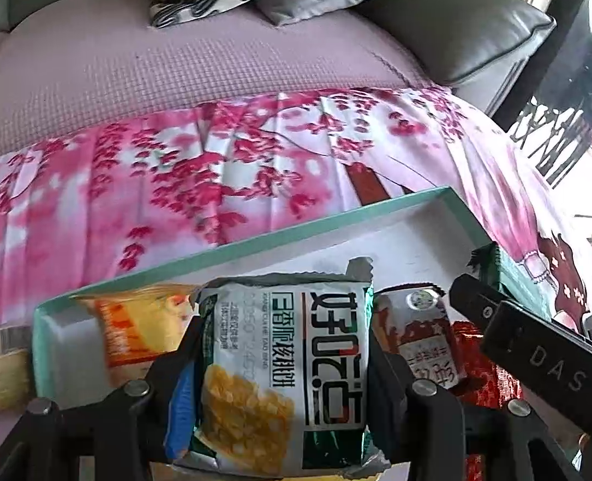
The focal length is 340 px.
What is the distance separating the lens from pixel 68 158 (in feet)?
0.75

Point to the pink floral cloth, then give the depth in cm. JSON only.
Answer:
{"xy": [168, 169], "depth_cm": 24.1}

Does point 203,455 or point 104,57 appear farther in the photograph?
point 104,57

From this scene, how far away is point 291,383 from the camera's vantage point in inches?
3.40

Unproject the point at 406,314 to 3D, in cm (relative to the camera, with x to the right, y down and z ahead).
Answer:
(6.2, 4.1, 17.7)

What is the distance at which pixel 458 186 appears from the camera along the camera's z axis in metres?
0.29

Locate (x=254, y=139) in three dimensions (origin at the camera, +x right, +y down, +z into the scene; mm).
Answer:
(-35, -86, 275)

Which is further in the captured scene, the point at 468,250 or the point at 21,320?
the point at 468,250

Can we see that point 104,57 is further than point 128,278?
Yes

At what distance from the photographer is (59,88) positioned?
0.27m

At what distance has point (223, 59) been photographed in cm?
33.3

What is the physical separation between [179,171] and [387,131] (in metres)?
0.20

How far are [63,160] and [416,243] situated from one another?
0.964 ft

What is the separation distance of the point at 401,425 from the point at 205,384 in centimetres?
5.4

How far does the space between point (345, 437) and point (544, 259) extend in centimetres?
29.7

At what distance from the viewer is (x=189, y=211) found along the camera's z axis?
22.2cm

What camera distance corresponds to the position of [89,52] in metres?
0.31

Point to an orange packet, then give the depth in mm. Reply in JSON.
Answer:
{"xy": [138, 328], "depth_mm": 132}

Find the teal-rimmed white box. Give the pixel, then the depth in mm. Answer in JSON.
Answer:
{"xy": [222, 255], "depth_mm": 180}

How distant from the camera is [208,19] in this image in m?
0.37
